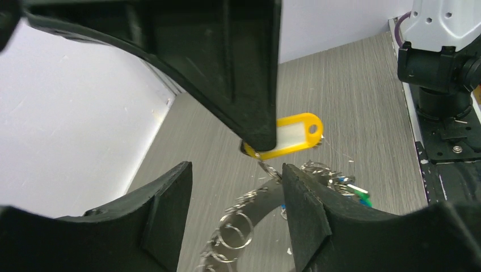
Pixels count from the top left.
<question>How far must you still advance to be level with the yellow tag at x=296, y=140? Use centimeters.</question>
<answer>0.9 cm</answer>
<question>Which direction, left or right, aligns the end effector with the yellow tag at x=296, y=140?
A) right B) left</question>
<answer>A</answer>
